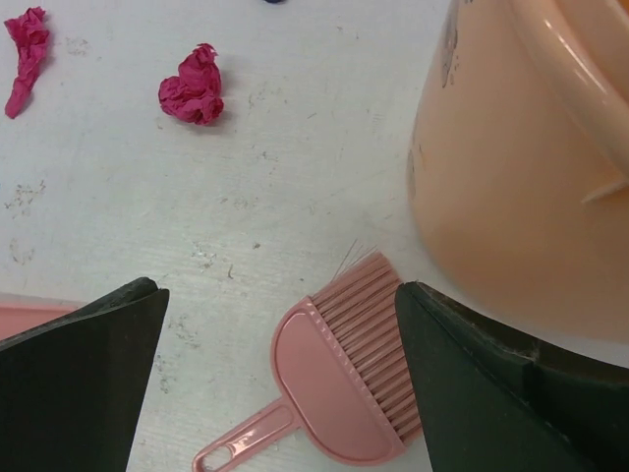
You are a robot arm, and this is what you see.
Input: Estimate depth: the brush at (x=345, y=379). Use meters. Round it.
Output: Roughly 0.30m from the viewpoint.
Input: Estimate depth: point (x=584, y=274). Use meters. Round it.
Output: Roughly 0.16m from the viewpoint.
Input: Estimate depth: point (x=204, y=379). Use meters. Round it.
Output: Roughly 0.31m from the viewpoint.
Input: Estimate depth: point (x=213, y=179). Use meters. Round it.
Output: Roughly 0.34m from the viewpoint.
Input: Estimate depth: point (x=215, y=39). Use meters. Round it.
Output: Roughly 0.37m from the viewpoint.
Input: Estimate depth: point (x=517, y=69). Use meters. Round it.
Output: Roughly 0.12m from the viewpoint.
